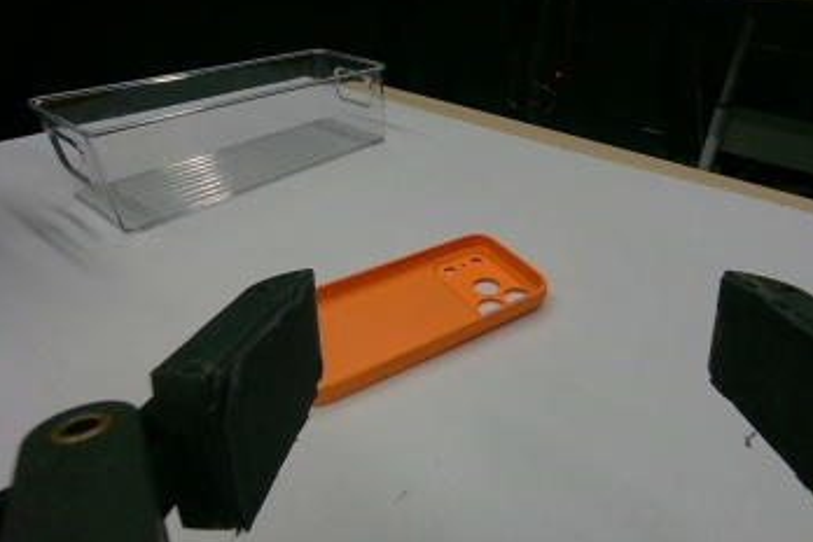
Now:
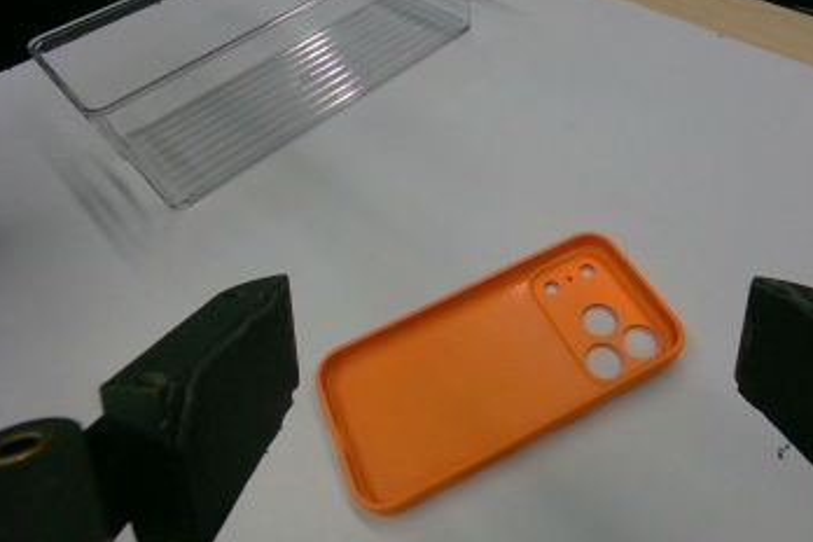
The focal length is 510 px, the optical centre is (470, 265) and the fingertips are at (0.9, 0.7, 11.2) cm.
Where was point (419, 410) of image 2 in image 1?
[347, 339]
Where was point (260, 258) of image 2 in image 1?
[206, 263]
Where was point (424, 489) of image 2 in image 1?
[355, 375]
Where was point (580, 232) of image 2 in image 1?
[470, 234]
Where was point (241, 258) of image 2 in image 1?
[189, 263]
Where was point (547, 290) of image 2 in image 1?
[447, 272]
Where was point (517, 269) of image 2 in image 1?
[422, 256]
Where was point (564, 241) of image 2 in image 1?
[458, 239]
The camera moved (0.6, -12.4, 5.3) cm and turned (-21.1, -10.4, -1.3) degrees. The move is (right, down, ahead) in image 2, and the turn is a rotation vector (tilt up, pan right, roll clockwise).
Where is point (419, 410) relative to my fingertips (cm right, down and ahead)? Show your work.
In image 1: (347, 339)
Lens distortion: small
Corrected for the turn = (347, 339) rotated by (21.1, 10.4, 1.3) degrees = (442, 147)
Parallax in y = 147 - 410 = -263 px
Pixels from centre = 147 - 265 = -118 px
Depth = (focal length × move down - pixels from centre × move ahead) / parallax = (510 × (-12.4) - (-118) × 5.3) / (-263) = (-6324 - (-625.4)) / (-263) = -5698.6 / (-263) = 21.7 cm
Right of the camera = (x - centre x) × depth / focal length = (419 - 470) × 21.7 / 510 = -2.2 cm
Down from the camera = (y - centre y) × depth / focal length = (410 - 265) × 21.7 / 510 = 6.2 cm
Offset = (right, down, depth) - fingertips = (-2.2, 6.2, 21.7) - (0.9, 0.7, 11.2) = (-3.1, 5.5, 10.5) cm
Would closing now pinch that exact spot? no
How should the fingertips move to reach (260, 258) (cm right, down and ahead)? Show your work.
In image 1: (206, 263)
Lens distortion: small
Corrected for the turn = (206, 263) rotated by (21.1, 10.4, 1.3) degrees = (303, 68)
Parallax in y = 68 - 258 = -190 px
Pixels from centre = 68 - 265 = -197 px
Depth = (focal length × move down - pixels from centre × move ahead) / parallax = (510 × (-12.4) - (-197) × 5.3) / (-190) = (-6324 - (-1044.1)) / (-190) = -5279.9 / (-190) = 27.8 cm
Right of the camera = (x - centre x) × depth / focal length = (260 - 470) × 27.8 / 510 = -11.4 cm
Down from the camera = (y - centre y) × depth / focal length = (258 - 265) × 27.8 / 510 = -0.4 cm
Offset = (right, down, depth) - fingertips = (-11.4, -0.4, 27.8) - (0.9, 0.7, 11.2) = (-12.3, -1.1, 16.6) cm
Would closing now pinch that exact spot? no
